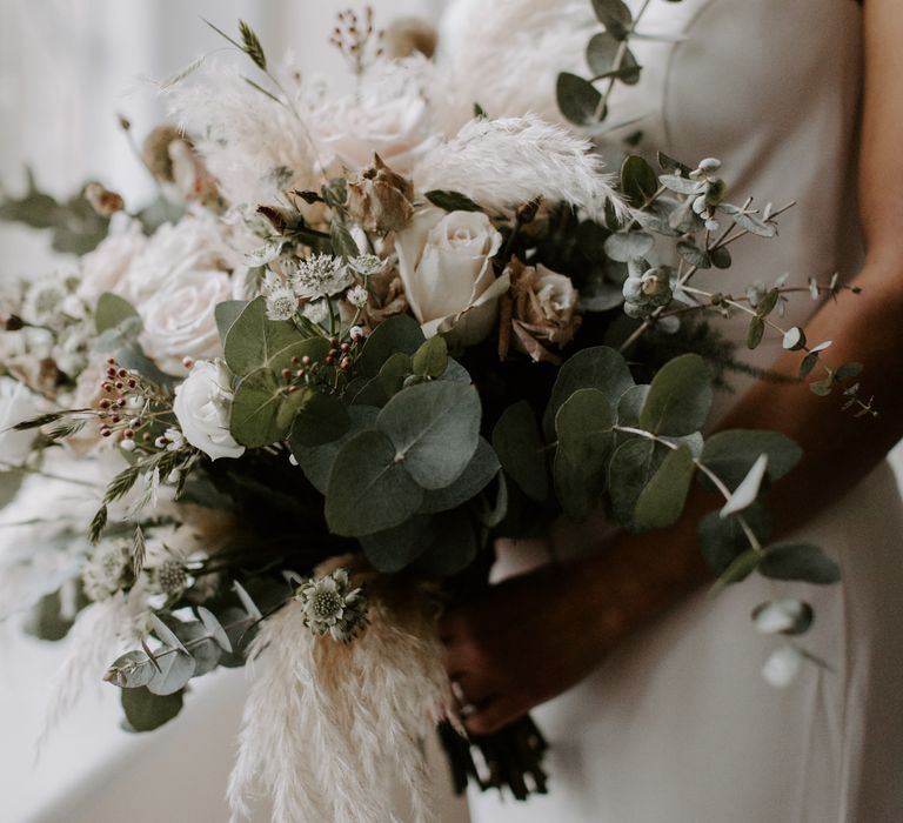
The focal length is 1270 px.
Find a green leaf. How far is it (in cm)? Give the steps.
Location: (582, 450)
Opposite edges: (575, 520), (589, 389)
Apparent size = √((589 - 575)² + (520 - 389)²) = 132 px
Actual size ≈ 5.9 cm
Distance = focal length · actual size / apparent size = 1270 · 5.9 / 132 = 56.8 cm
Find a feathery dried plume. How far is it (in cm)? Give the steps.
Location: (519, 166)
Opposite edges: (425, 156), (610, 178)
Apparent size = √((610 - 425)² + (178 - 156)²) = 186 px
Actual size ≈ 8.6 cm
Distance = focal length · actual size / apparent size = 1270 · 8.6 / 186 = 58.7 cm
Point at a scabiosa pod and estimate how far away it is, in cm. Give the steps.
Location: (333, 606)
Opposite edges: (307, 580), (359, 630)
Apparent size = √((359 - 307)² + (630 - 580)²) = 72 px
Actual size ≈ 3.3 cm
Distance = focal length · actual size / apparent size = 1270 · 3.3 / 72 = 58.2 cm
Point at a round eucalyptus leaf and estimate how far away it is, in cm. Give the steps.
Location: (433, 430)
Opposite edges: (430, 488), (435, 382)
Apparent size = √((435 - 430)² + (488 - 382)²) = 106 px
Actual size ≈ 4.6 cm
Distance = focal length · actual size / apparent size = 1270 · 4.6 / 106 = 55.1 cm
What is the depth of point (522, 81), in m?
0.71
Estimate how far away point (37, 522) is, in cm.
75.3
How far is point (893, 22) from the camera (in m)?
0.67
